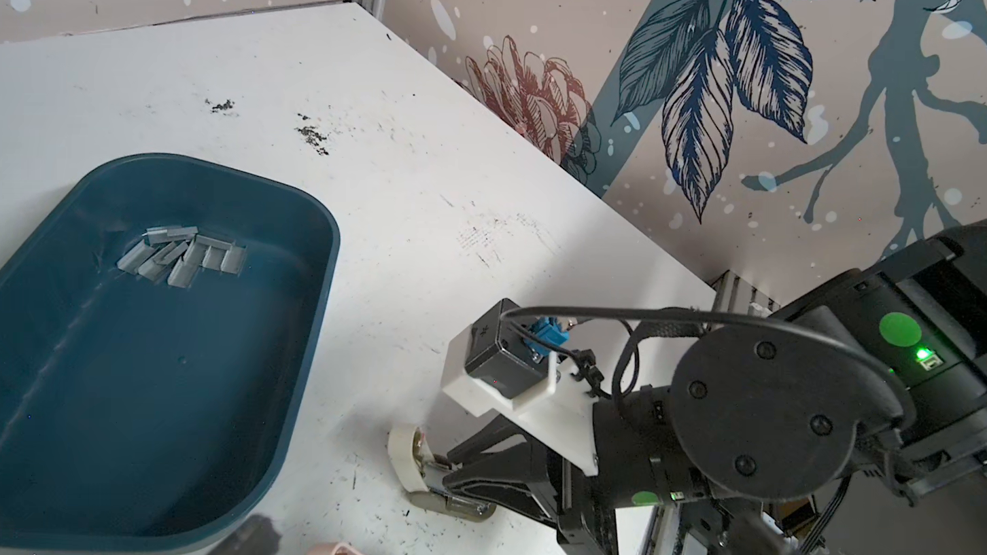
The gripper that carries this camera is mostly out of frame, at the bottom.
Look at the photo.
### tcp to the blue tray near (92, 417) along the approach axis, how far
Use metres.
0.154 m more.

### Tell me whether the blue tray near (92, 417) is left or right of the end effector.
Going by the photo, left.

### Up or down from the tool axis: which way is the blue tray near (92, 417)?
Move down.

